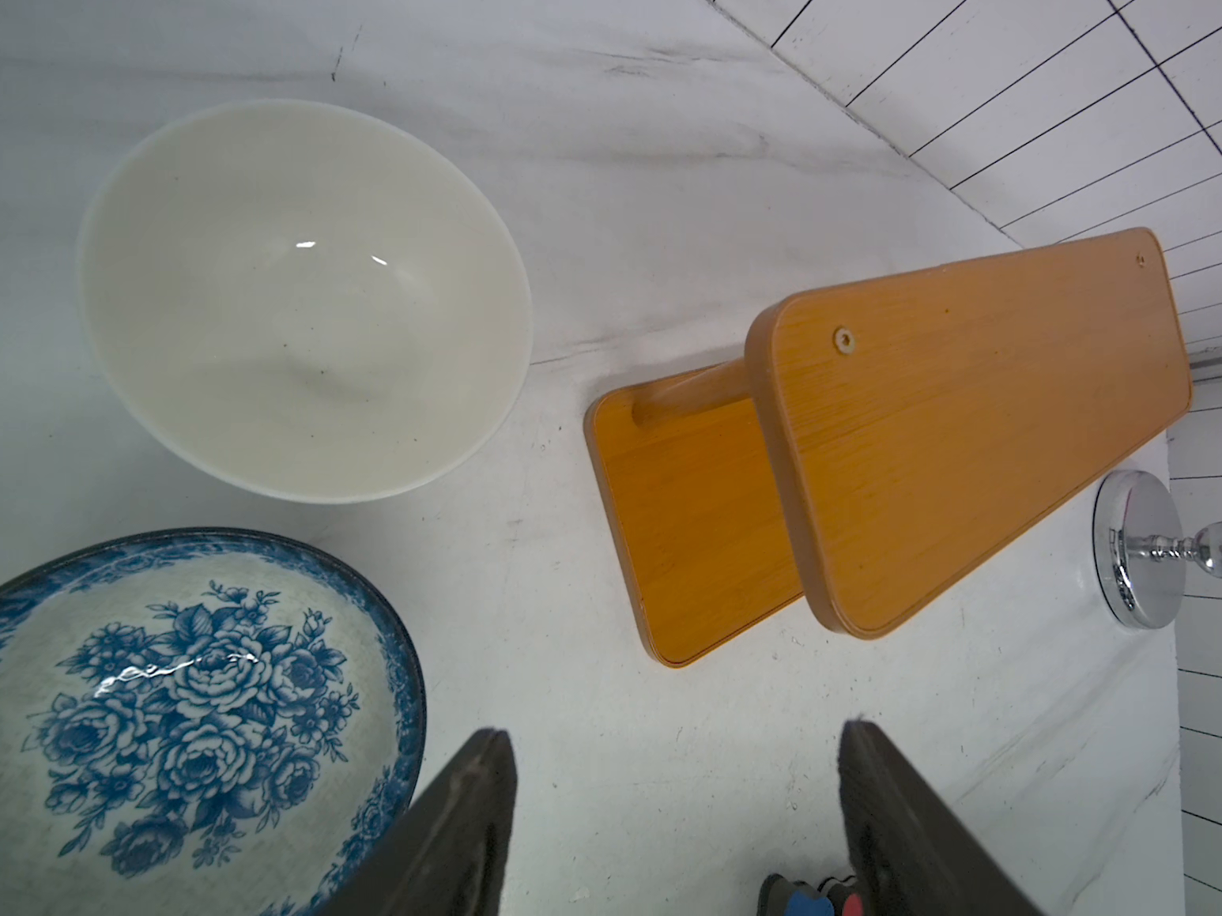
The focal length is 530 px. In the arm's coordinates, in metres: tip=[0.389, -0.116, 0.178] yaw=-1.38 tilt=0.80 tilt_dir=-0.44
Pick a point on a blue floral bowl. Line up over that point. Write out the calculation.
Blue floral bowl: at (153, 733)
Spot straight below the gripper: (469, 621)
Error right in the image ≈ -0.098 m
Error up in the image ≈ -0.023 m
Image right, in the arm's axes = (cos(yaw), sin(yaw)) = (cos(-1.38), sin(-1.38)) = (0.190, -0.982)
Image up, in the arm's axes = (-sin(yaw), cos(yaw)) = (0.982, 0.190)
Move = error right × image right + error up × image up = -0.098 × (0.190, -0.982) + (-0.023) × (0.982, 0.190) = (-0.041, 0.092) m
New position = tip + move = (0.389, -0.116) + (-0.041, 0.092) = (0.348, -0.024) m
Length of the move = √((-0.041)² + 0.092²) = 0.101 m
Lined up before the move (within 0.02 m)? 0.101 ≥ 0.02, so no
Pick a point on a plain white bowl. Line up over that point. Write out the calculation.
Plain white bowl: at (306, 292)
Spot straight below the gripper: (469, 621)
Error right in the image ≈ -0.068 m
Error up in the image ≈ 0.125 m
Image right, in the arm's axes = (cos(yaw), sin(yaw)) = (cos(-1.38), sin(-1.38)) = (0.190, -0.982)
Image up, in the arm's axes = (-sin(yaw), cos(yaw)) = (0.982, 0.190)
Move = error right × image right + error up × image up = -0.068 × (0.190, -0.982) + 0.125 × (0.982, 0.190) = (0.110, 0.091) m
New position = tip + move = (0.389, -0.116) + (0.110, 0.091) = (0.499, -0.025) m
Length of the move = √(0.110² + 0.091²) = 0.143 m
Lined up before the move (within 0.02 m)? 0.143 ≥ 0.02, so no
